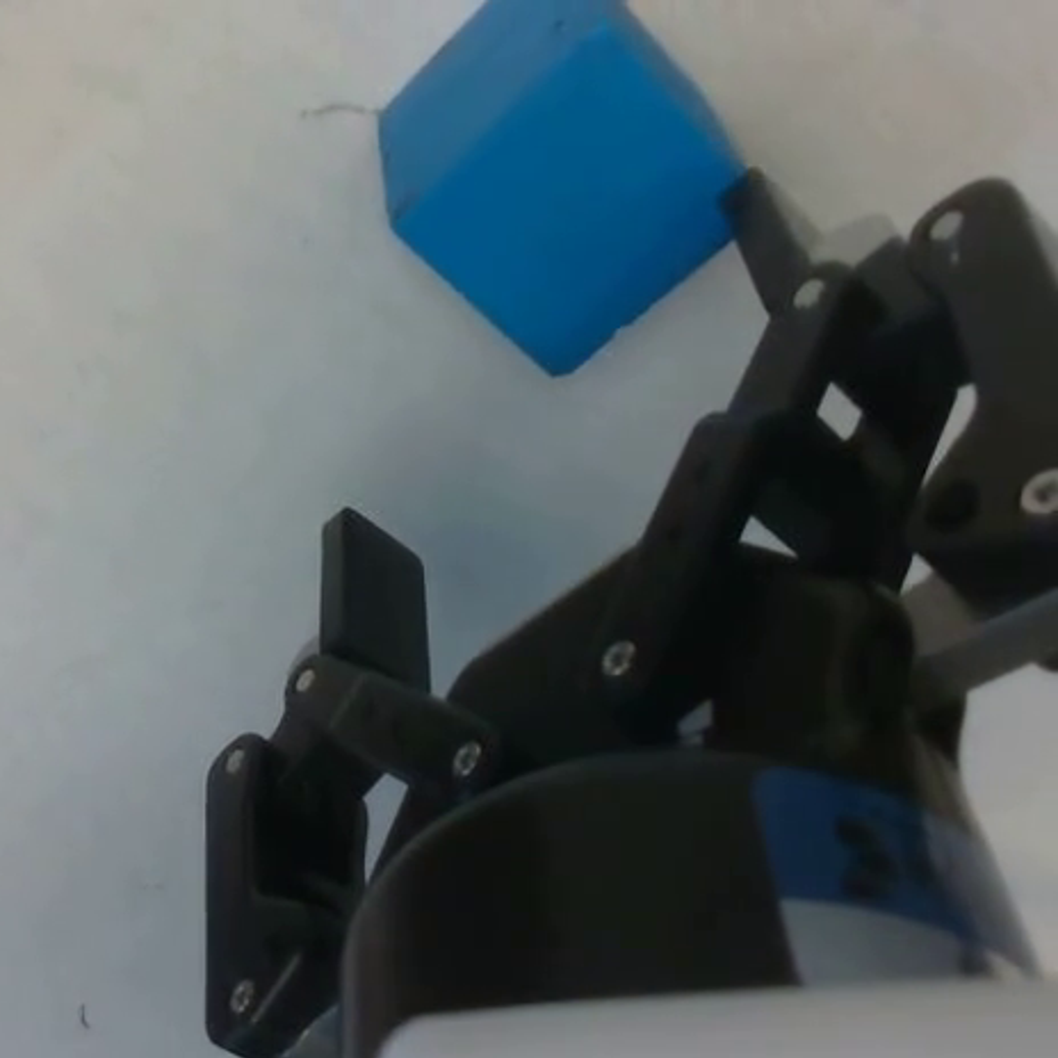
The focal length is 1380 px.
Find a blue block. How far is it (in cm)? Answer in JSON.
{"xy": [559, 165], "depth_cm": 24.2}
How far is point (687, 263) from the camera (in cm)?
25.5
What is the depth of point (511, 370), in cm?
32.7
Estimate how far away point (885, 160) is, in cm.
29.5
